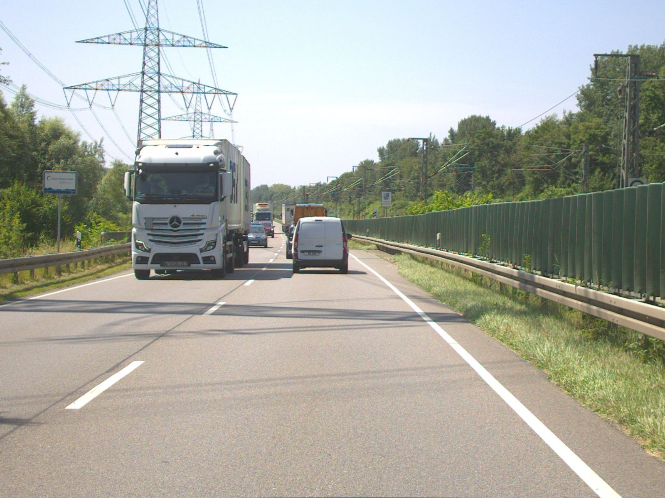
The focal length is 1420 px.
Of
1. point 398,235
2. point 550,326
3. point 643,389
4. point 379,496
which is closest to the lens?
point 379,496

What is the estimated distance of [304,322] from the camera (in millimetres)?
21870

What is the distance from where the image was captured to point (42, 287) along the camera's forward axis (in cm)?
3171

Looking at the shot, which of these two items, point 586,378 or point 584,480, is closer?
point 584,480

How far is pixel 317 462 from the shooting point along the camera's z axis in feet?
30.0

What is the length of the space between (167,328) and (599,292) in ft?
21.4

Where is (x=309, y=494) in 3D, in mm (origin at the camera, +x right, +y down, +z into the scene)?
(-130, 1384, 8096)

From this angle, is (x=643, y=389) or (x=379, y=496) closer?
(x=379, y=496)

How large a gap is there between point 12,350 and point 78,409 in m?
5.54

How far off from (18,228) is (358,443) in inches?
2004

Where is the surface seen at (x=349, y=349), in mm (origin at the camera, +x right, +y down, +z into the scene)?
(210, 1220, 17429)

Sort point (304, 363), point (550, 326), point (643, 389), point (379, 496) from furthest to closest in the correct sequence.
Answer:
point (550, 326), point (304, 363), point (643, 389), point (379, 496)

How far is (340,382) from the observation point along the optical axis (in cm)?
1369

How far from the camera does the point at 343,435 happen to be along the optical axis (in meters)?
10.3

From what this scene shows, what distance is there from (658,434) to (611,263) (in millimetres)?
8247

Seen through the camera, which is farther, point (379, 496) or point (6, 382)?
point (6, 382)

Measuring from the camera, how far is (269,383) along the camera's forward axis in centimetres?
1364

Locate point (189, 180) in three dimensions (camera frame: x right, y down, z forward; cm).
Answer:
(-422, -200, 4206)

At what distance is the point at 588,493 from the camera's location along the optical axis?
8.17 m

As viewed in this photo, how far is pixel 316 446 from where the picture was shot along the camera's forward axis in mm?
9735

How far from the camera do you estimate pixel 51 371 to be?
1452cm

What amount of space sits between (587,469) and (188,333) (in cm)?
1118

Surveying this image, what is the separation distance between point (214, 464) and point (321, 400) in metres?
3.39
